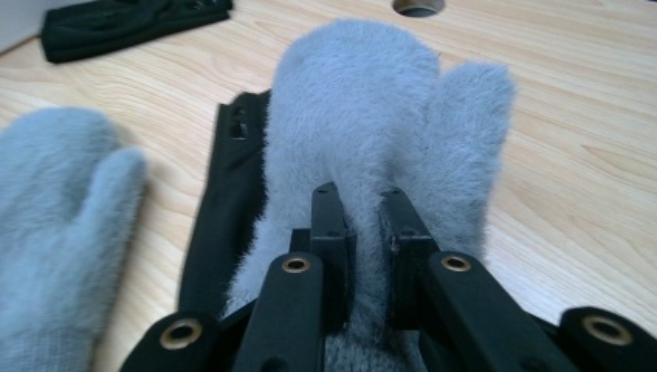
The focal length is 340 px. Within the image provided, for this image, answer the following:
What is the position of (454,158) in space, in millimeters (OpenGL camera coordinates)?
(44, 9, -116)

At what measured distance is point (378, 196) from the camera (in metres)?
0.102

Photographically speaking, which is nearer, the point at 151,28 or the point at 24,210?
the point at 24,210

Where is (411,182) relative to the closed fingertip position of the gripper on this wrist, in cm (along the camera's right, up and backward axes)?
(2.1, 0.8, -0.7)

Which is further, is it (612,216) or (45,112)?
(45,112)

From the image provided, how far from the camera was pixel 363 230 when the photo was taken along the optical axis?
0.097 meters

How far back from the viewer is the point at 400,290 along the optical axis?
0.076 meters

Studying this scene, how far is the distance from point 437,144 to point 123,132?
0.793 ft

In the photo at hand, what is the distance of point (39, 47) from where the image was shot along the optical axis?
346mm

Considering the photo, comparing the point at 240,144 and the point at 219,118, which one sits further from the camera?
the point at 219,118

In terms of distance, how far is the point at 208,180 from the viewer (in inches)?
8.32

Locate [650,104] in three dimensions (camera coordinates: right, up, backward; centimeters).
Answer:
(21.5, 5.4, -22.4)

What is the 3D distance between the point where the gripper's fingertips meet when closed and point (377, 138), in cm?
2.4

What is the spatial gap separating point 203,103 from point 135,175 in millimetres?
90

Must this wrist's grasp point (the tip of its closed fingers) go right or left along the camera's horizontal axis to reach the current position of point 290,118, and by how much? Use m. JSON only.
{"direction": "left", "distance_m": 0.024}

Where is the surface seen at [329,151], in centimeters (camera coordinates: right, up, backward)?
(0.0, 1.3, -12.3)

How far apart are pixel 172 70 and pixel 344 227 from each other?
28.5 centimetres

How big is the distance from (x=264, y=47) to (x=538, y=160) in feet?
0.785

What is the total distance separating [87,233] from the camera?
178 millimetres

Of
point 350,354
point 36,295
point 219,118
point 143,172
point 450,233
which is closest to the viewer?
point 350,354

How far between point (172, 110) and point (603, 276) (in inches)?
11.75

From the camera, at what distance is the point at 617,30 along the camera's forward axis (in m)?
0.270

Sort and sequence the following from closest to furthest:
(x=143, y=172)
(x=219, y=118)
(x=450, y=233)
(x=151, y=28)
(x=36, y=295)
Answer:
(x=450, y=233) → (x=36, y=295) → (x=143, y=172) → (x=219, y=118) → (x=151, y=28)

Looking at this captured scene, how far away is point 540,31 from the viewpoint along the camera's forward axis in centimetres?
28.0

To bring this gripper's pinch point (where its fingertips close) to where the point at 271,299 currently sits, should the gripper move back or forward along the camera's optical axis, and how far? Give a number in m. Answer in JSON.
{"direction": "back", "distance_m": 0.053}

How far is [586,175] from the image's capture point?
0.650ft

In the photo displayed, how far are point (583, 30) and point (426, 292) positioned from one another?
31.8cm
